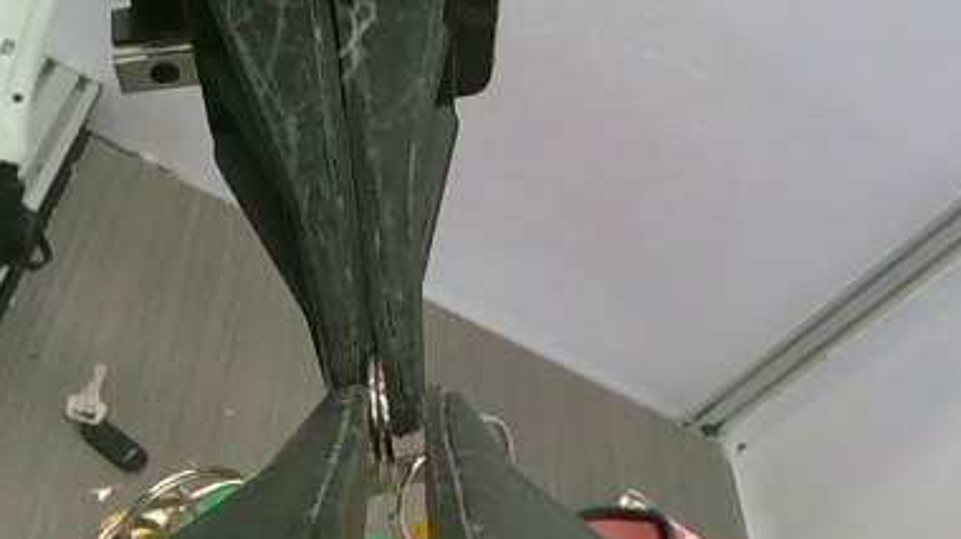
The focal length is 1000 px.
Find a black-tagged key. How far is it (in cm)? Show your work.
Position in the image: (104, 439)
Endpoints: (90, 425), (143, 468)
Span in the image = sqrt((143 - 90)**2 + (468 - 425)**2) = 68 px
Real span ~ 4.4 cm
Distance from the camera = focal length * real span / span in the image = 1000 * 4.4 / 68 = 64.7 cm
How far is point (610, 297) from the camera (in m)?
0.997
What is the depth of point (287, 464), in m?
0.111
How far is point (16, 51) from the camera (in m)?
0.508
